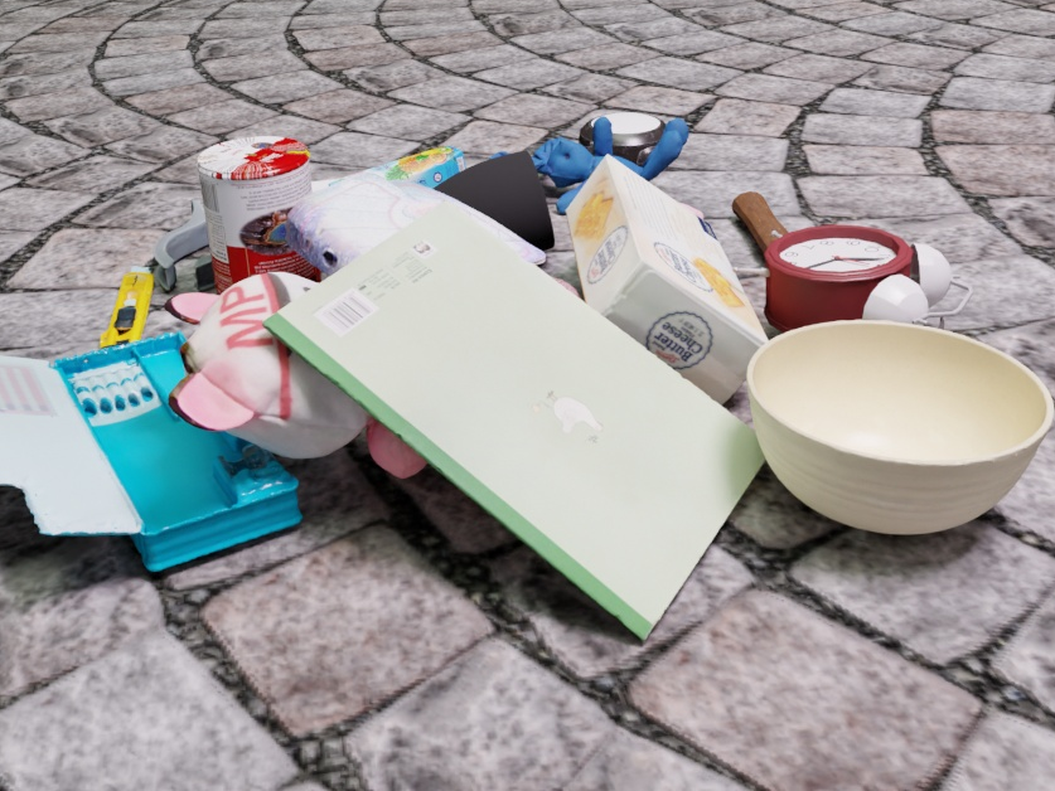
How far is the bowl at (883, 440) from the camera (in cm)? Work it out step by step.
Edges: (751, 419), (1053, 419)
True size ~ 16.4 cm
Size in pixels = 1053 - 751 = 302 px
Focal length ~ 1160 px
Depth = focal length * true size / size in pixels = 1160 * 16.4 / 302 = 63.0 cm
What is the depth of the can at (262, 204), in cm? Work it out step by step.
Edges: (251, 136), (267, 272)
True size ~ 10.7 cm
Size in pixels = sqrt((267 - 251)**2 + (272 - 136)**2) = 137 px
Depth = focal length * true size / size in pixels = 1160 * 10.7 / 137 = 90.6 cm
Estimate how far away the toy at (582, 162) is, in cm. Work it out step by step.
Edges: (539, 173), (681, 118)
True size ~ 14.0 cm
Size in pixels = sqrt((681 - 539)**2 + (173 - 118)**2) = 152 px
Depth = focal length * true size / size in pixels = 1160 * 14.0 / 152 = 106.8 cm
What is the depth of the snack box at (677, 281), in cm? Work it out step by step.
Edges: (575, 197), (766, 342)
True size ~ 16.6 cm
Size in pixels = sqrt((766 - 575)**2 + (342 - 197)**2) = 240 px
Depth = focal length * true size / size in pixels = 1160 * 16.6 / 240 = 80.2 cm
